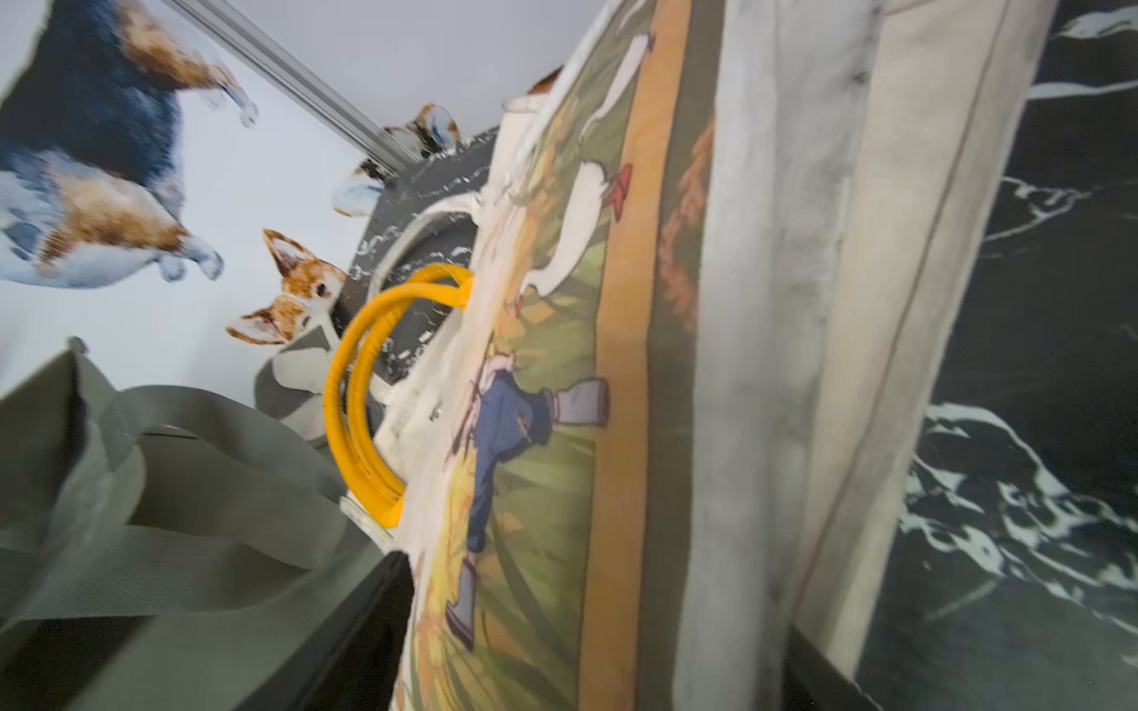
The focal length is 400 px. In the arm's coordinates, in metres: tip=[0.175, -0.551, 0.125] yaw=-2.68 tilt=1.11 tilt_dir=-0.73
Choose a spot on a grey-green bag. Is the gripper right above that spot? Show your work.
Grey-green bag: at (140, 615)
Going straight down, the gripper lands at: (707, 578)
Gap right in the image ≈ -0.269 m
Gap up in the image ≈ -0.016 m
Image right, in the arm's axes = (cos(yaw), sin(yaw)) = (cos(-2.68), sin(-2.68)) = (-0.895, -0.445)
Image up, in the arm's axes = (-sin(yaw), cos(yaw)) = (0.445, -0.895)
Move = gap right × image right + gap up × image up = -0.269 × (-0.895, -0.445) + (-0.016) × (0.445, -0.895) = (0.234, 0.134) m
New position = tip + move = (0.175, -0.551) + (0.234, 0.134) = (0.409, -0.417) m
Distance to move = √(0.234² + 0.134²) = 0.270 m
Lined up (within 0.02 m)? 0.270 ≥ 0.02, so no
